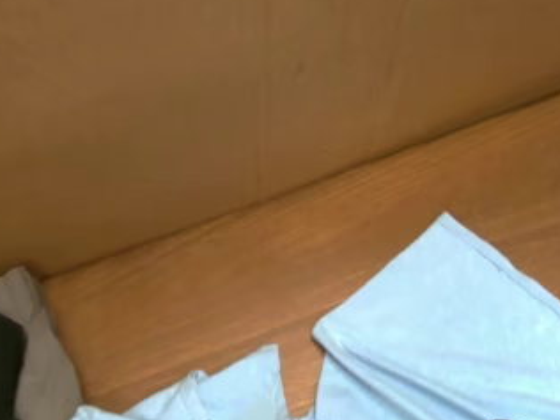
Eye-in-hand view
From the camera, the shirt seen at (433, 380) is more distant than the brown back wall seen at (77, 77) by 13.5 cm.
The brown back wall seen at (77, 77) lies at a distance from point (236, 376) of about 33.7 cm.
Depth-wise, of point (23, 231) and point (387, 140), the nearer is point (23, 231).
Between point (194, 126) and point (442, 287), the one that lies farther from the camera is point (442, 287).
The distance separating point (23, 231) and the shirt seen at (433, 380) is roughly 44.6 cm.
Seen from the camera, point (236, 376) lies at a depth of 59.4 cm.
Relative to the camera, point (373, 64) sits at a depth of 59.5 cm.
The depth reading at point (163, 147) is 56.4 cm.
